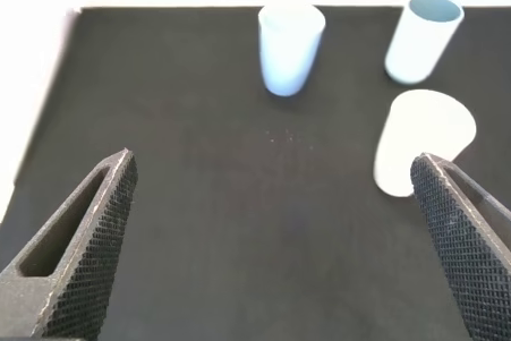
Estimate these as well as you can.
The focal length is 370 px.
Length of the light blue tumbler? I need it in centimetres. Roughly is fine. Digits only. 11
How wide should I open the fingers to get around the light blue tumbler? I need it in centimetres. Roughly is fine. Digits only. 7
